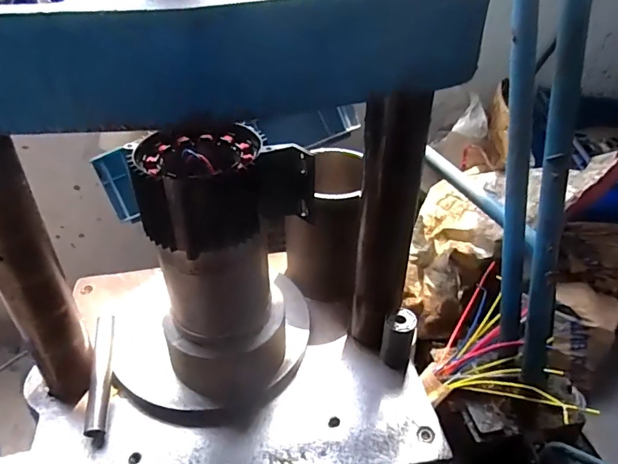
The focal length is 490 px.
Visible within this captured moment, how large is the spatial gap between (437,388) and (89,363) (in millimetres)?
467

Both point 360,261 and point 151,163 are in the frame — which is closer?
point 151,163

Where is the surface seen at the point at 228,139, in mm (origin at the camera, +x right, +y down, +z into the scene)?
(-85, -98, 512)

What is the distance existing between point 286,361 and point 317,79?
0.372 m

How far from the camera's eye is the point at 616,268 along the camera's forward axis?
3.653ft

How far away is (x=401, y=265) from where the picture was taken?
1.970ft

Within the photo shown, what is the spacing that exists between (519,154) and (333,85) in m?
0.290

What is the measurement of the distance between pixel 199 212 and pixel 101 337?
0.280 metres

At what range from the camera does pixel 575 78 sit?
482 mm

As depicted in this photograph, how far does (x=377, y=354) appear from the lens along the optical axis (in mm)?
655

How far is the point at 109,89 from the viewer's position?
1.119 ft

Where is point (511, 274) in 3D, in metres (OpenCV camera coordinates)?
(0.264, 0.055, 0.650)

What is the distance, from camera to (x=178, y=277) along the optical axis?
50.5 centimetres

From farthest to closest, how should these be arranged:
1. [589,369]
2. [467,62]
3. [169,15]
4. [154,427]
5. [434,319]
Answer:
[589,369] → [434,319] → [154,427] → [467,62] → [169,15]

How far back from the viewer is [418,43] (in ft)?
1.357

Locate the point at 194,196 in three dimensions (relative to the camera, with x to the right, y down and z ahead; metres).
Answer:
(-0.103, -0.032, 0.440)

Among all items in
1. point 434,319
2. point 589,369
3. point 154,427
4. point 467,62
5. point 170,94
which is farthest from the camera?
point 589,369

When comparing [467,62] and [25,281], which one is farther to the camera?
[25,281]

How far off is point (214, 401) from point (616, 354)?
3.723ft

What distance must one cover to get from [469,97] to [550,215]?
0.658 m

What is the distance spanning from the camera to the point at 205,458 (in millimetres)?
545

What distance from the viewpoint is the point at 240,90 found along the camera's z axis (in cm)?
36.1
